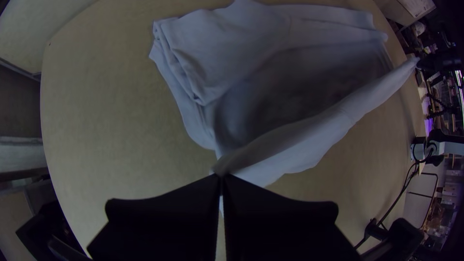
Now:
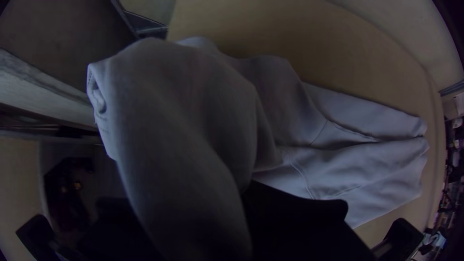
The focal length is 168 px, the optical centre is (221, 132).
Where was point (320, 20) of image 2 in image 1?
[115, 9]
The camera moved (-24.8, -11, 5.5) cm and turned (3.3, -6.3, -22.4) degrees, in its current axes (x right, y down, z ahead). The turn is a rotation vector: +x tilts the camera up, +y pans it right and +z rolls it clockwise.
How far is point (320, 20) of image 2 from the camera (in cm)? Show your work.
Match in image 1: (115, 9)
Lens distortion: too large to triangulate
Depth ≈ 19.7 cm
